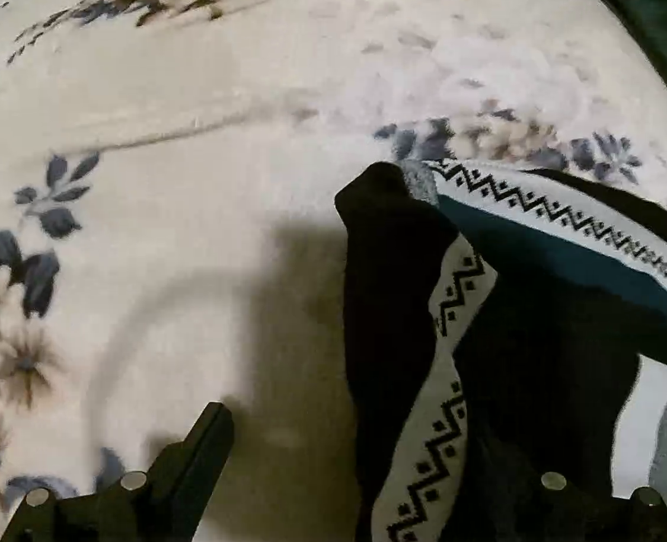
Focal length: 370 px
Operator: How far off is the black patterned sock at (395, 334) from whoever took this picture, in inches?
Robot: 3.8
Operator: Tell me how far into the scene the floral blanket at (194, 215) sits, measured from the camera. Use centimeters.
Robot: 12.3
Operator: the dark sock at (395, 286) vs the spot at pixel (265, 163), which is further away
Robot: spot at pixel (265, 163)
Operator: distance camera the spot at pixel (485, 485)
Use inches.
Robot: 2.7
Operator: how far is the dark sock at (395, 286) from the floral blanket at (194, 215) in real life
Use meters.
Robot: 0.074
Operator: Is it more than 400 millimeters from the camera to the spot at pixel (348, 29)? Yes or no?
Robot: No
